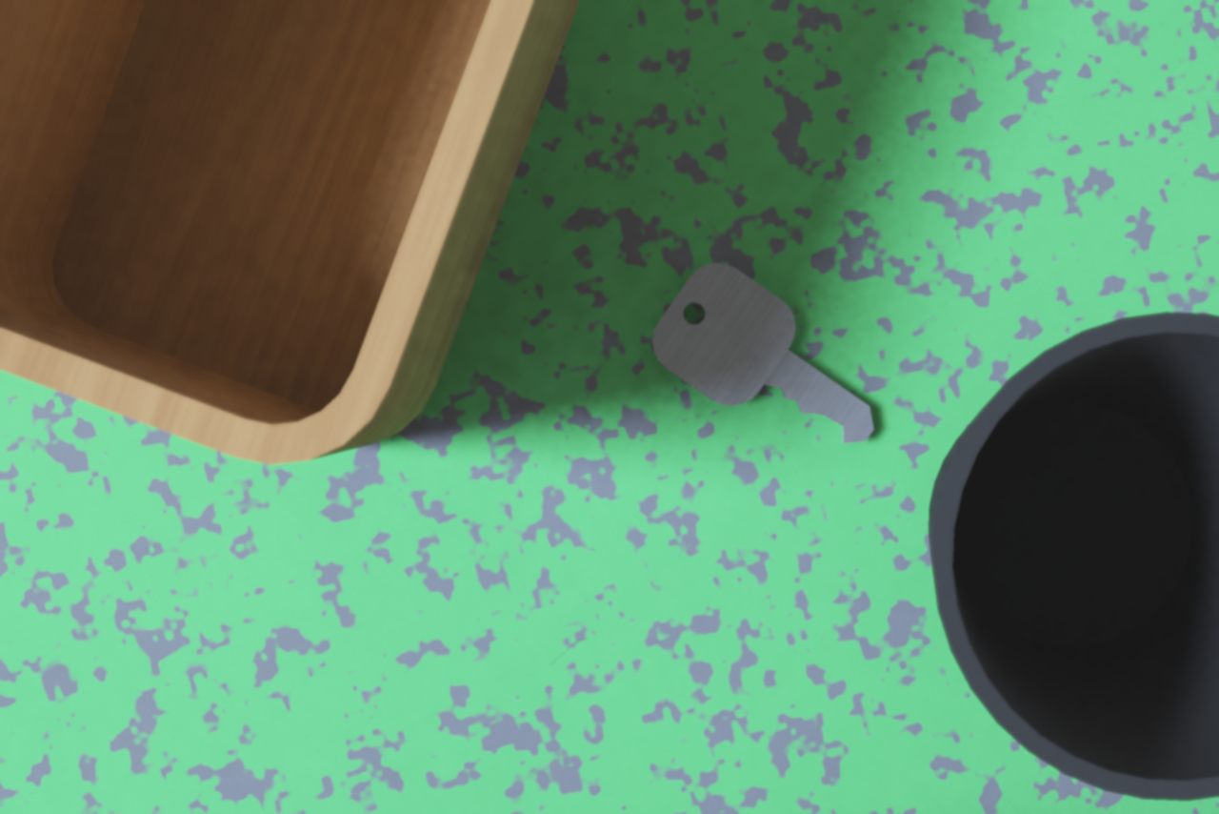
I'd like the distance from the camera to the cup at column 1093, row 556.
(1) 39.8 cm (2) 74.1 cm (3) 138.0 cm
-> 1
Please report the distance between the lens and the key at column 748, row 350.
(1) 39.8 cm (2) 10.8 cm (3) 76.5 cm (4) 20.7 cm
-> 1
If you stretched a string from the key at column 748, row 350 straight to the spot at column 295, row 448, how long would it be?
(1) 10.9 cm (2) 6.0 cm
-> 1
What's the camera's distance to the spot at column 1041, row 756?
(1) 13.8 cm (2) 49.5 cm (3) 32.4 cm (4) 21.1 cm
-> 3
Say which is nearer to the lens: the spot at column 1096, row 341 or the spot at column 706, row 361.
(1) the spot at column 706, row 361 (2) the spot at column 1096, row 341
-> 2
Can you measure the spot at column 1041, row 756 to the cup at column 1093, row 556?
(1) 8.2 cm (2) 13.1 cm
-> 1
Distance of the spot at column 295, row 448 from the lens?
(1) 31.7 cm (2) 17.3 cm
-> 1
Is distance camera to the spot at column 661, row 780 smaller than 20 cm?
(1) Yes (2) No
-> 2
